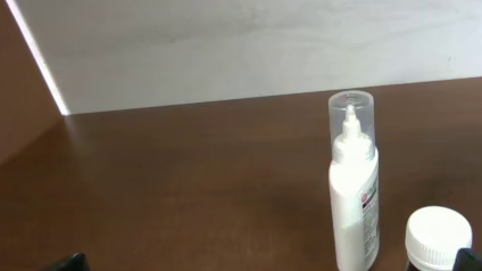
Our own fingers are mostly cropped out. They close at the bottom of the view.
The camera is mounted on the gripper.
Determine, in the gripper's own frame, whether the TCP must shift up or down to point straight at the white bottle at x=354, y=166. down
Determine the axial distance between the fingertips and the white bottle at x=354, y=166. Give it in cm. 14.2 cm
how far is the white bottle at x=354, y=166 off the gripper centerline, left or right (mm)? right 53 mm
